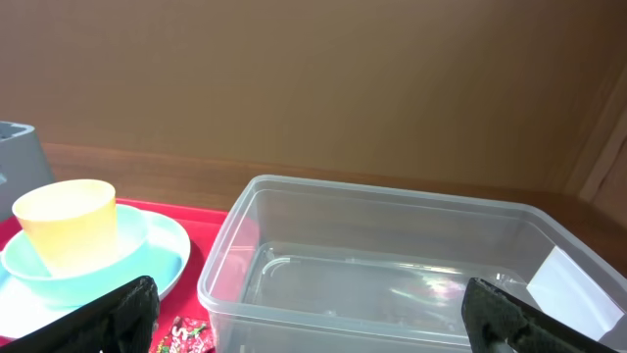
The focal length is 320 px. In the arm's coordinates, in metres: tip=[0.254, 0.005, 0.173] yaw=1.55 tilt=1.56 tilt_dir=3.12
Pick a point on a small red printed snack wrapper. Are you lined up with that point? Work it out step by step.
Small red printed snack wrapper: at (188, 338)
Spot straight below the gripper: below the image
Gap right in the image ≈ -0.085 m
Gap up in the image ≈ 0.108 m
Image right, in the arm's axes = (cos(yaw), sin(yaw)) = (cos(1.55), sin(1.55)) = (0.021, 1.000)
Image up, in the arm's axes = (-sin(yaw), cos(yaw)) = (-1.000, 0.021)
Move = gap right × image right + gap up × image up = -0.085 × (0.021, 1.000) + 0.108 × (-1.000, 0.021) = (-0.110, -0.083) m
New position = tip + move = (0.254, 0.005) + (-0.110, -0.083) = (0.144, -0.078) m
Distance to move = √((-0.110)² + (-0.083)²) = 0.138 m
Lined up (within 0.02 m)? 0.138 ≥ 0.02, so no
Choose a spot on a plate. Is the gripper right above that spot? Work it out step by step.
Plate: at (26, 315)
Spot straight below the gripper: below the image
Gap right in the image ≈ -0.234 m
Gap up in the image ≈ 0.126 m
Image right, in the arm's axes = (cos(yaw), sin(yaw)) = (cos(1.55), sin(1.55)) = (0.021, 1.000)
Image up, in the arm's axes = (-sin(yaw), cos(yaw)) = (-1.000, 0.021)
Move = gap right × image right + gap up × image up = -0.234 × (0.021, 1.000) + 0.126 × (-1.000, 0.021) = (-0.131, -0.231) m
New position = tip + move = (0.254, 0.005) + (-0.131, -0.231) = (0.123, -0.226) m
Distance to move = √((-0.131)² + (-0.231)²) = 0.266 m
Lined up (within 0.02 m)? 0.266 ≥ 0.02, so no
